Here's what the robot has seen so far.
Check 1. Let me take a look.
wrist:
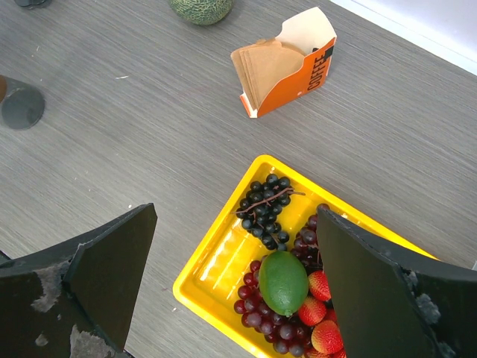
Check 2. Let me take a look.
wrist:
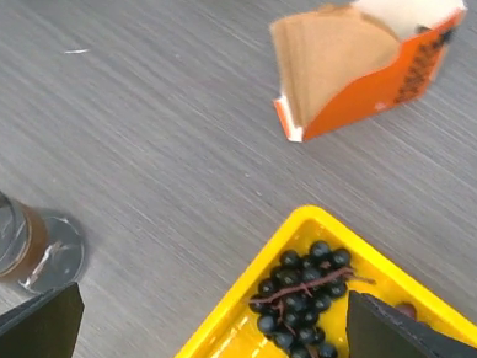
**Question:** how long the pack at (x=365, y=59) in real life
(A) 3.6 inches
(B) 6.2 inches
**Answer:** B

